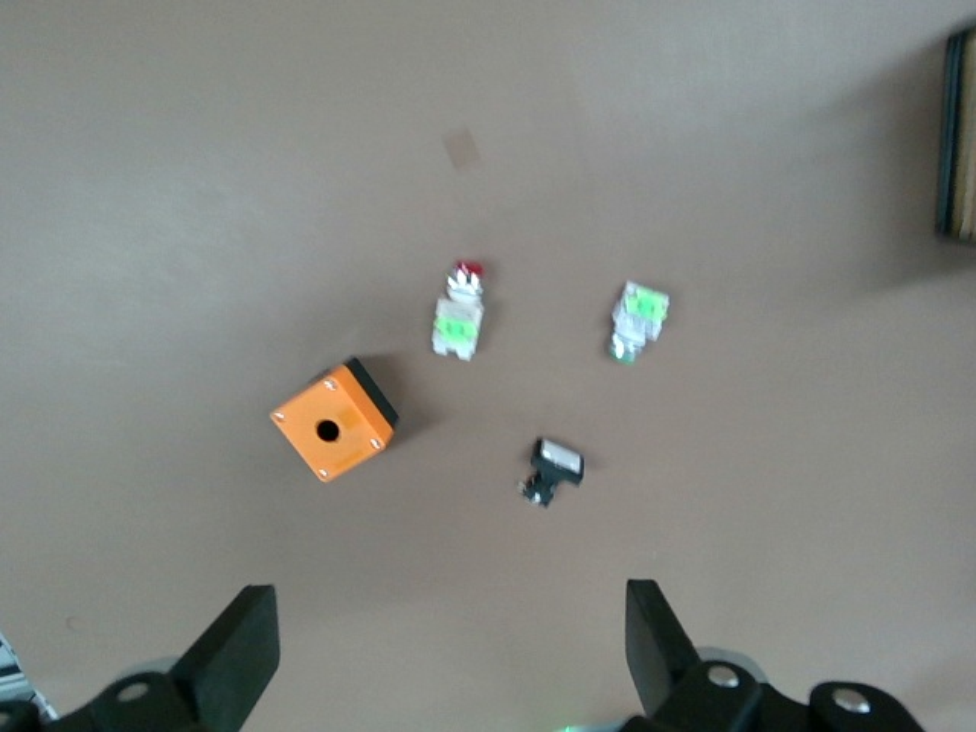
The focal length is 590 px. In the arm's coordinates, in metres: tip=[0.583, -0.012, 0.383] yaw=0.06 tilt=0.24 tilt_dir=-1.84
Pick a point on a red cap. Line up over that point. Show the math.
Red cap: pixel (470, 269)
Where the gripper would land: (513, 308)
Error right in the image ≈ -0.036 m
Error up in the image ≈ 0.038 m
Image right, in the arm's axes = (cos(yaw), sin(yaw)) = (cos(0.06), sin(0.06)) = (0.998, 0.060)
Image up, in the arm's axes = (-sin(yaw), cos(yaw)) = (-0.060, 0.998)
Move = error right × image right + error up × image up = -0.036 × (0.998, 0.060) + 0.038 × (-0.060, 0.998) = (-0.038, 0.036) m
Goal = tip + move = (0.583, -0.012) + (-0.038, 0.036) = (0.545, 0.024) m
Length of the move = √((-0.038)² + 0.036²) = 0.052 m
Lined up before moving (within 0.02 m)? 0.052 ≥ 0.02, so no
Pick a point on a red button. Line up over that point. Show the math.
Red button: pixel (459, 313)
Where the gripper would land: (513, 308)
Error right in the image ≈ -0.045 m
Error up in the image ≈ 0.002 m
Image right, in the arm's axes = (cos(yaw), sin(yaw)) = (cos(0.06), sin(0.06)) = (0.998, 0.060)
Image up, in the arm's axes = (-sin(yaw), cos(yaw)) = (-0.060, 0.998)
Move = error right × image right + error up × image up = -0.045 × (0.998, 0.060) + 0.002 × (-0.060, 0.998) = (-0.045, -0.001) m
Goal = tip + move = (0.583, -0.012) + (-0.045, -0.001) = (0.538, -0.013) m
Length of the move = √((-0.045)² + (-0.001)²) = 0.045 m
Lined up before moving (within 0.02 m)? 0.045 ≥ 0.02, so no
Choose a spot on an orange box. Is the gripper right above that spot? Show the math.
Orange box: pixel (331, 421)
Where the gripper would land: (513, 308)
Error right in the image ≈ -0.160 m
Error up in the image ≈ -0.090 m
Image right, in the arm's axes = (cos(yaw), sin(yaw)) = (cos(0.06), sin(0.06)) = (0.998, 0.060)
Image up, in the arm's axes = (-sin(yaw), cos(yaw)) = (-0.060, 0.998)
Move = error right × image right + error up × image up = -0.160 × (0.998, 0.060) + (-0.090) × (-0.060, 0.998) = (-0.154, -0.099) m
Goal = tip + move = (0.583, -0.012) + (-0.154, -0.099) = (0.429, -0.111) m
Length of the move = √((-0.154)² + (-0.099)²) = 0.183 m
Lined up (within 0.02 m)? 0.183 ≥ 0.02, so no
